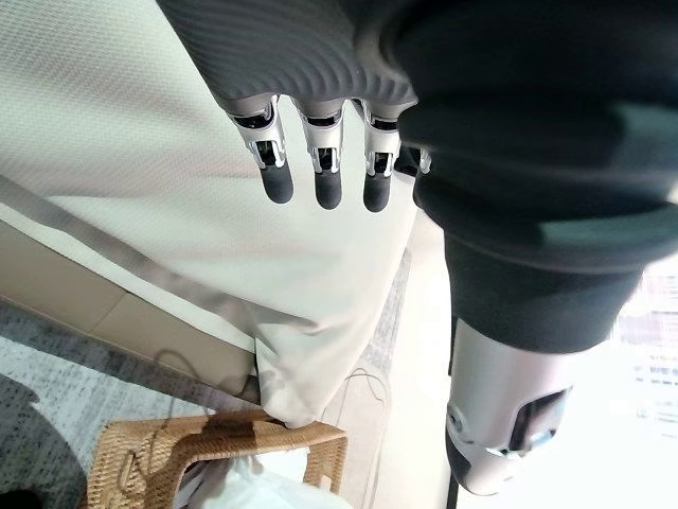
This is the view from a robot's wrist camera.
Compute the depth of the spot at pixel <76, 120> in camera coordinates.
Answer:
0.216 metres
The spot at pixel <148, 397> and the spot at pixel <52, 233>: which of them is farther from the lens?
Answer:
the spot at pixel <148, 397>
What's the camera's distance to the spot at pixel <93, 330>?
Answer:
0.337 metres
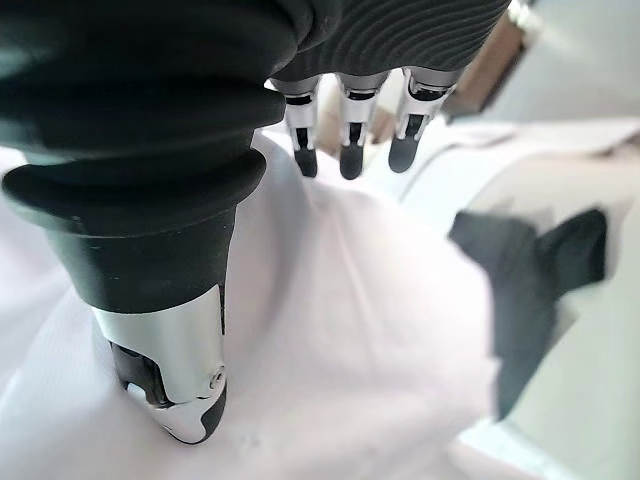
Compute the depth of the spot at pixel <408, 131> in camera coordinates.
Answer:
0.138 metres
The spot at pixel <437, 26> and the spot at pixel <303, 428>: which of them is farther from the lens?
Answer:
the spot at pixel <303, 428>
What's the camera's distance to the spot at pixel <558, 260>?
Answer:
0.397 metres
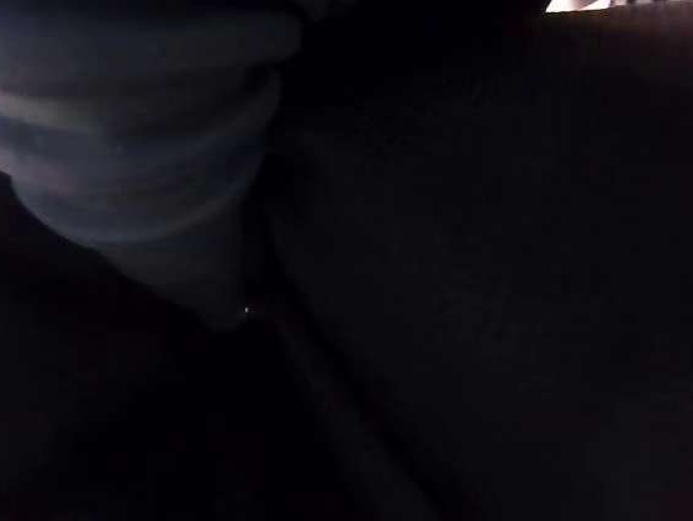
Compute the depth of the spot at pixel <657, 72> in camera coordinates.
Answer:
0.068 metres
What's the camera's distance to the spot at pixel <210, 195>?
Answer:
0.065 metres
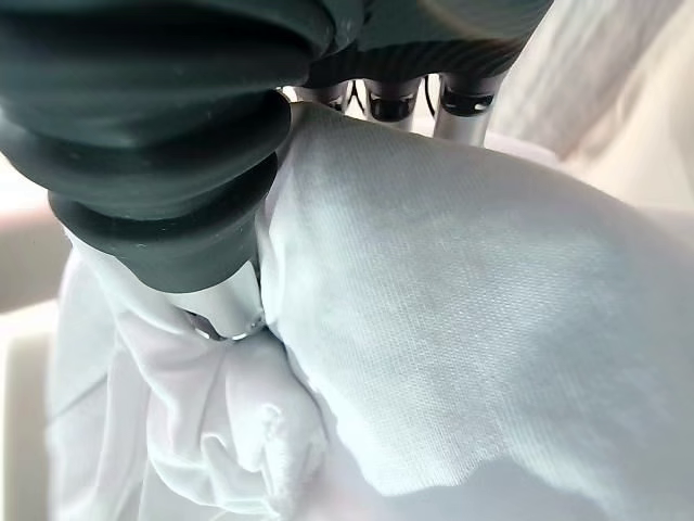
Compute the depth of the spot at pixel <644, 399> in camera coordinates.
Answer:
0.064 metres
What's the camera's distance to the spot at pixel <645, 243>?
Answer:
0.068 metres
